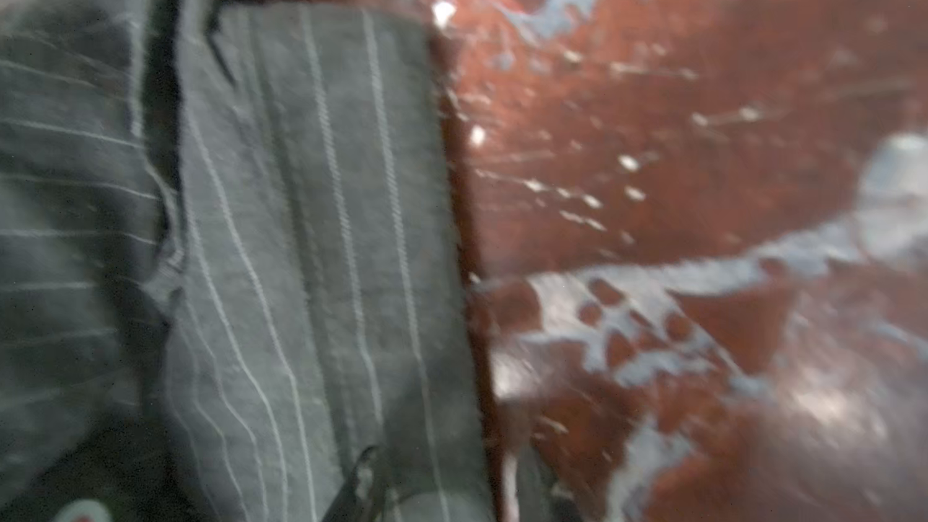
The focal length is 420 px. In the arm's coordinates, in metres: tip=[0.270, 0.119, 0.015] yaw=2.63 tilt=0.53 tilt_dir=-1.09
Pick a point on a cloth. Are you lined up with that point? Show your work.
Cloth: at (165, 284)
Spot straight below the gripper: (441, 465)
Error right in the picture ≈ -0.081 m
Error up in the picture ≈ 0.030 m
Picture right, in the arm's axes = (cos(yaw), sin(yaw)) = (cos(2.63), sin(2.63)) = (-0.872, 0.490)
Picture up, in the arm's axes = (-sin(yaw), cos(yaw)) = (-0.490, -0.872)
Move = error right * picture right + error up * picture up = -0.081 * (-0.872, 0.490) + 0.030 * (-0.490, -0.872) = (0.056, -0.066) m
Target = tip + move = (0.270, 0.119) + (0.056, -0.066) = (0.326, 0.053) m
Length of the move = sqrt(0.056^2 + (-0.066)^2) = 0.087 m
Lined up (within 0.02 m)? 0.087 >= 0.02, so no
